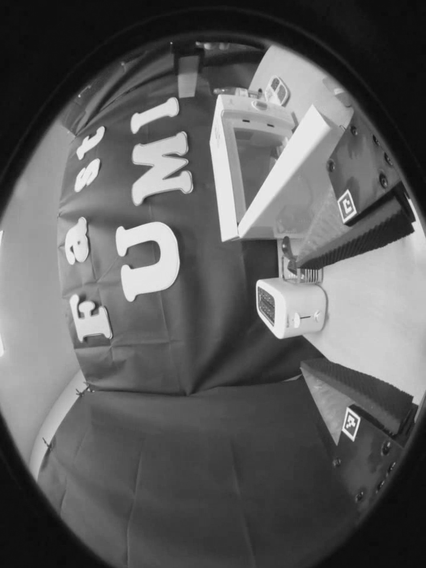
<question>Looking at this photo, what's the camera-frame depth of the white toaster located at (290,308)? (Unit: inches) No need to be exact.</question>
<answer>17 inches</answer>
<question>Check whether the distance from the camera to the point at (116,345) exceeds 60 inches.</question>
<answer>No</answer>
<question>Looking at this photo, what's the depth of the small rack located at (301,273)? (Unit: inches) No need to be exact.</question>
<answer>18 inches</answer>
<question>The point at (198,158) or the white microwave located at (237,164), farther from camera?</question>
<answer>The point at (198,158)</answer>
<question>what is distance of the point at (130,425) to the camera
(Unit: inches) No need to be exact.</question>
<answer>25 inches</answer>
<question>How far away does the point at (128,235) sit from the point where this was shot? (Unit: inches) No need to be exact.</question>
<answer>31 inches</answer>
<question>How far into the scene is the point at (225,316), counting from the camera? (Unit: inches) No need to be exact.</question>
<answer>32 inches</answer>
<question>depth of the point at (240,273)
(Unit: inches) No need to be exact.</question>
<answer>31 inches</answer>
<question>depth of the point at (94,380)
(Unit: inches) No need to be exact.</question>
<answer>37 inches</answer>
